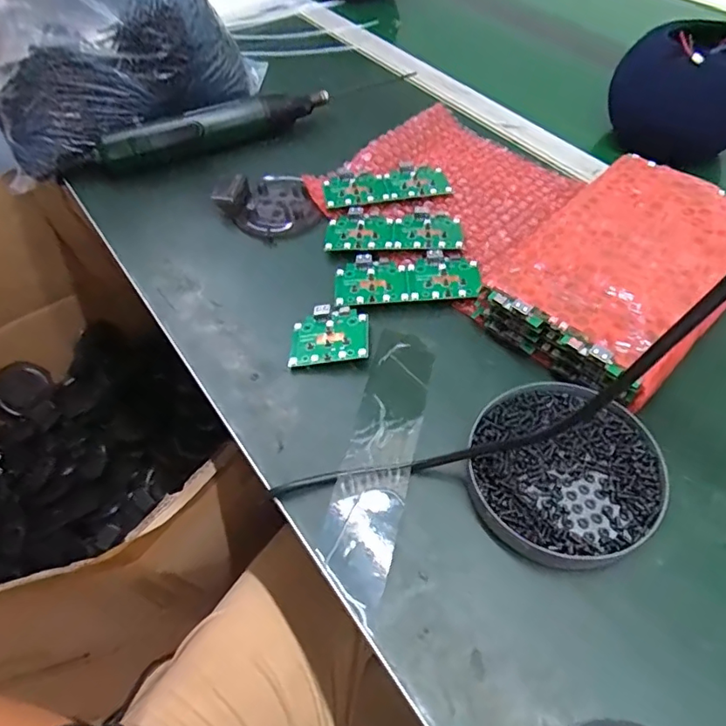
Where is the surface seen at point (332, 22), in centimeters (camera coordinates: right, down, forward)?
(-4.2, -48.1, 76.1)

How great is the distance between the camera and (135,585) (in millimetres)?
502

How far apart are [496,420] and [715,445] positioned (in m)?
0.144

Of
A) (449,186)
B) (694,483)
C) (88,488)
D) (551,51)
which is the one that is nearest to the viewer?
(694,483)

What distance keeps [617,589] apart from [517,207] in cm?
32.8

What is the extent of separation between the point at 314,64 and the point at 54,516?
82.5cm

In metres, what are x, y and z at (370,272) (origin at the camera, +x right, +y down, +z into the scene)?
(0.006, -0.074, 0.445)

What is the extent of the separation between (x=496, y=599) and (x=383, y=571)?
6.5cm

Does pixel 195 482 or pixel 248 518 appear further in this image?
pixel 248 518

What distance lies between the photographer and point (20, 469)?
88.8 cm

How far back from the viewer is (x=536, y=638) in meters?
0.289

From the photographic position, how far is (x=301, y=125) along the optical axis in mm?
579

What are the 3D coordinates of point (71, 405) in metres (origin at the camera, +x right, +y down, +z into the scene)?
(-0.507, 0.074, 0.939)

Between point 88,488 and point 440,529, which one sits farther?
point 88,488

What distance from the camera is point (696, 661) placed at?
276 millimetres

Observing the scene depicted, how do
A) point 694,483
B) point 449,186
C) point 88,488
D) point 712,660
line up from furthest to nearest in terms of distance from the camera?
point 88,488 → point 449,186 → point 694,483 → point 712,660

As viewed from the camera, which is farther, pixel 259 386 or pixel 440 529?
pixel 259 386

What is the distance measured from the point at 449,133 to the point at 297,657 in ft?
1.696

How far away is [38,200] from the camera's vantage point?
71.8 cm

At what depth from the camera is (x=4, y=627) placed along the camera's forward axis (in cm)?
47.5

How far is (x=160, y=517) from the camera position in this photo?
0.441 meters

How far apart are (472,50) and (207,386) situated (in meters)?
0.778

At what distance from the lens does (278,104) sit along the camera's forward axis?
0.566 m
